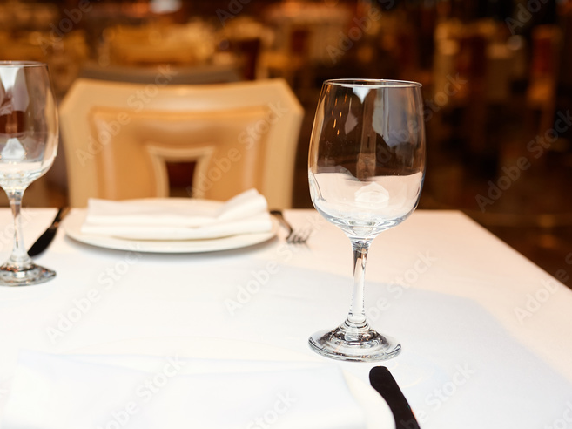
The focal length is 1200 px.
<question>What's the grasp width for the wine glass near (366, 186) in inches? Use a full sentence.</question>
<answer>The wine glass near (366, 186) is roughly 3.4 inches across.</answer>
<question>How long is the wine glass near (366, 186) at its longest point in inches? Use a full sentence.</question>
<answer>End to end, the wine glass near (366, 186) spans about 8.7 inches.</answer>
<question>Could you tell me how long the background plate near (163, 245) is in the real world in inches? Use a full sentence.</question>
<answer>The maximum extent of the background plate near (163, 245) is roughly 8.8 inches.</answer>
